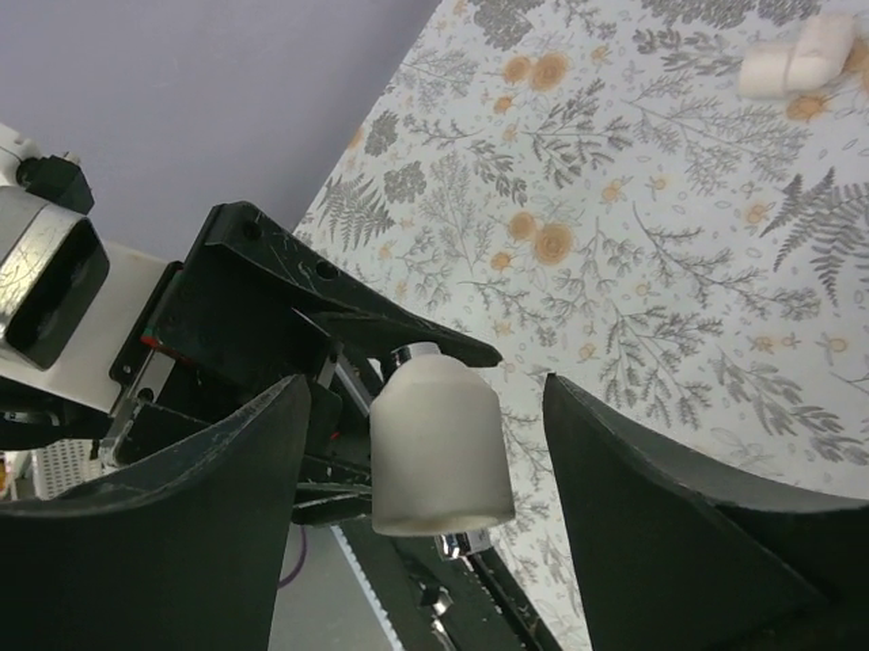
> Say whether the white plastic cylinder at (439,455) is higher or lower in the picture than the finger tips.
lower
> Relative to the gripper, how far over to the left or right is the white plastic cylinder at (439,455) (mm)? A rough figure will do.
3 mm to the right
